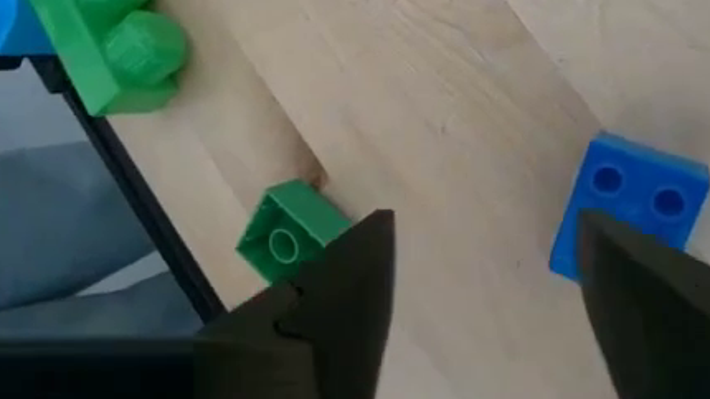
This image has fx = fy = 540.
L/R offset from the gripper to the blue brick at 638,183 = right by 4 cm
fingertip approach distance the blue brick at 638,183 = 3 cm
